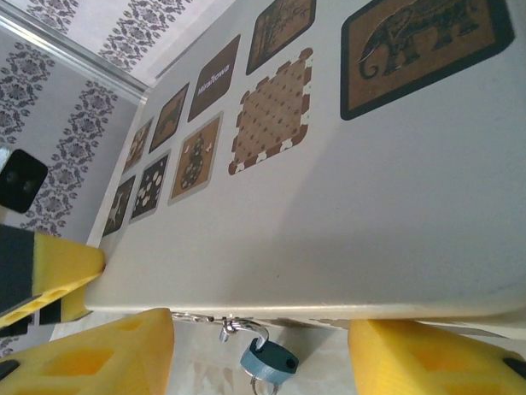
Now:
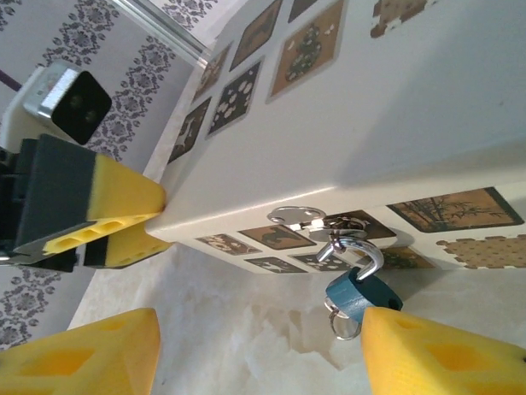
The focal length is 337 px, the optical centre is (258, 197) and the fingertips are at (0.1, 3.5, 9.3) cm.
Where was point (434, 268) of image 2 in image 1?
[324, 329]
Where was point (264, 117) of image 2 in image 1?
[165, 220]
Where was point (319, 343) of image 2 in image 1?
out of view
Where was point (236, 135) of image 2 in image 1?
[147, 230]
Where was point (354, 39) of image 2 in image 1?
[219, 169]
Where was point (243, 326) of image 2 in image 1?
[188, 383]
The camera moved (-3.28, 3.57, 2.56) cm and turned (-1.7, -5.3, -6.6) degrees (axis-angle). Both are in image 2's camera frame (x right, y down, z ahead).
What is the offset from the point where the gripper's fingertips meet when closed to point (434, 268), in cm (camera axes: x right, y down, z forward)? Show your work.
In image 1: (324, 329)
Lens distortion: small
Corrected for the turn = (324, 329) rotated by (1.7, 5.3, 6.6) degrees = (341, 329)
Disparity in x = 341 − 434 = -93 px
Pixels from centre = 341 − 258 = 83 px
Depth = (focal length × move right − pixels from centre × move ahead) / disparity = (337 × (-3.28) − 83 × 2.56) / (-93) = (-1105.36 − 212.48) / (-93) = -1317.84 / (-93) = 14.2 cm
Right of the camera = (x − centre x) × depth / focal length = (434 − 258) × 14.2 / 337 = 7.4 cm
Down from the camera = (y − centre y) × depth / focal length = (268 − 197) × 14.2 / 337 = 3.0 cm
Offset = (right, down, depth) − fingertips = (7.4, 3.0, 14.2) − (0.1, 3.5, 9.3) = (7.3, -0.5, 4.9) cm
Between the fingers? no
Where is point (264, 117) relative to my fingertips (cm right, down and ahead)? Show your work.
In image 1: (165, 220)
Lens distortion: small
Corrected for the turn = (165, 220) rotated by (1.7, 5.3, 6.6) degrees = (196, 201)
Disparity in y = 201 − 117 = 84 px
Pixels from centre = 201 − 197 = 4 px
Depth = (focal length × move down − pixels from centre × move ahead) / disparity = (337 × 3.57 − 4 × 2.56) / 84 = (1203.09 − 10.24) / 84 = 1192.85 / 84 = 14.2 cm
Right of the camera = (x − centre x) × depth / focal length = (264 − 258) × 14.2 / 337 = 0.3 cm
Down from the camera = (y − centre y) × depth / focal length = (117 − 197) × 14.2 / 337 = -3.4 cm
Offset = (right, down, depth) − fingertips = (0.3, -3.4, 14.2) − (0.1, 3.5, 9.3) = (0.2, -6.9, 4.9) cm
Between the fingers? no
